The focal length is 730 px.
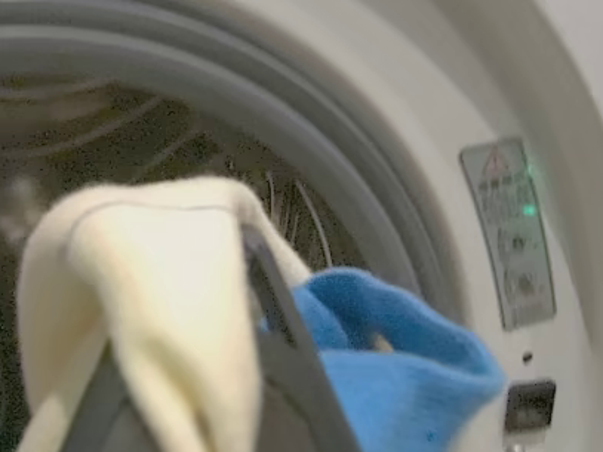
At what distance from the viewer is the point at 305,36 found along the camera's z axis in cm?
23.8

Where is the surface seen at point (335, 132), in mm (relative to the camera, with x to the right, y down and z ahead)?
(11, -32, 253)

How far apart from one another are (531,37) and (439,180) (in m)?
0.060

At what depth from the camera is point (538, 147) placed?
0.285m

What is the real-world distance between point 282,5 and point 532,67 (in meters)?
0.095

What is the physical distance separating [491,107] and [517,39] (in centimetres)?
2.7

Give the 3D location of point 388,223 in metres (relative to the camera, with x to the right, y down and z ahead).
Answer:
(0.030, -0.001, 0.272)

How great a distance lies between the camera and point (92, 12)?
0.696ft

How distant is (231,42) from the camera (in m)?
0.225

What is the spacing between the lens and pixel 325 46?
0.242m

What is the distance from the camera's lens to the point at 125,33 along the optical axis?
218 millimetres

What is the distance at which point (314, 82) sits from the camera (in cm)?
24.9

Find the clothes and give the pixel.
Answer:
[153,286]

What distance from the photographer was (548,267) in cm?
30.7
